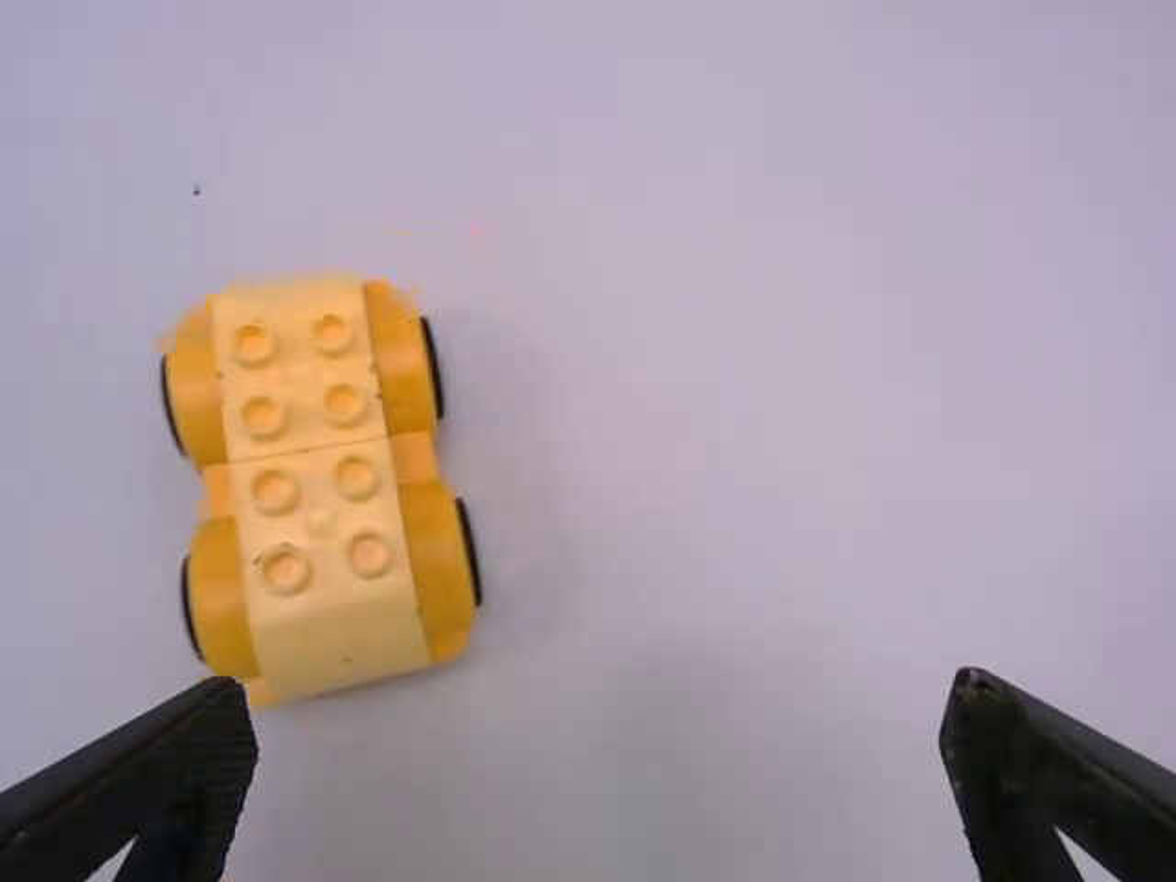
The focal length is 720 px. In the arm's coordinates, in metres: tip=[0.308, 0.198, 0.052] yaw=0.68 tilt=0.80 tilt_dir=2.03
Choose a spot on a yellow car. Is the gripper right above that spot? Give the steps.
Yellow car: at (324, 487)
Going straight down, the gripper lands at: (519, 703)
Offset right in the image ≈ -0.045 m
Offset up in the image ≈ 0.041 m
Image right, in the arm's axes = (cos(yaw), sin(yaw)) = (cos(0.68), sin(0.68)) = (0.778, 0.629)
Image up, in the arm's axes = (-sin(yaw), cos(yaw)) = (-0.629, 0.778)
Move = offset right × image right + offset up × image up = -0.045 × (0.778, 0.629) + 0.041 × (-0.629, 0.778) = (-0.061, 0.004) m
Goal = tip + move = (0.308, 0.198) + (-0.061, 0.004) = (0.247, 0.202) m
Length of the move = √((-0.061)² + 0.004²) = 0.061 m
Lined up (within 0.02 m)? 0.061 ≥ 0.02, so no
